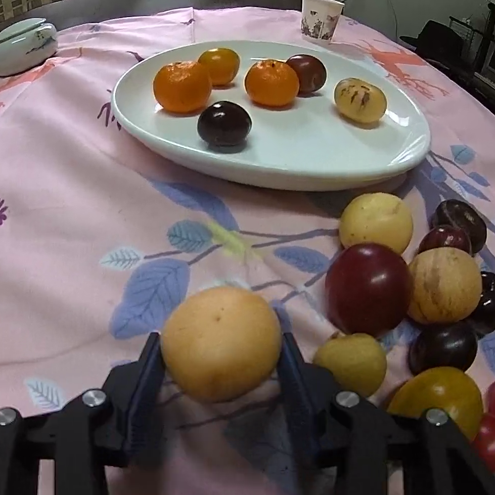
Farther one, the lidded ceramic jar or the white oval plate?
The lidded ceramic jar
need width of the pale orange round fruit
4.3 centimeters
Identify the one closer to the camera: the paper cup or the pale orange round fruit.
The pale orange round fruit
